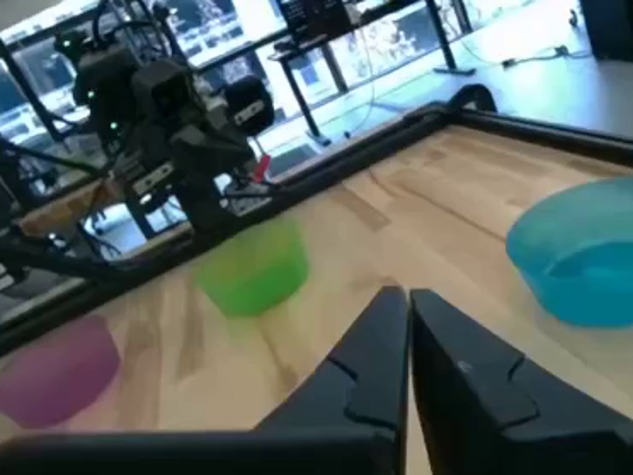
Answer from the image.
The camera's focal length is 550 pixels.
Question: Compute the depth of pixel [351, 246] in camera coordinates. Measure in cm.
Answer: Estimated at 59.0 centimeters.

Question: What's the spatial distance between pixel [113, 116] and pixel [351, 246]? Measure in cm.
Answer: Straight line: 26.8 centimeters.

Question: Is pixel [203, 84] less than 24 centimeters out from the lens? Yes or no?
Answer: No.

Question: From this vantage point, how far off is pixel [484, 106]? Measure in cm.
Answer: I'd say 80.8 centimeters.

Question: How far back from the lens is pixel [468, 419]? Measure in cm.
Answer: Its depth is about 7.0 centimeters.

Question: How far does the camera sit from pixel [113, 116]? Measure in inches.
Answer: I'd estimate 21.8 inches.

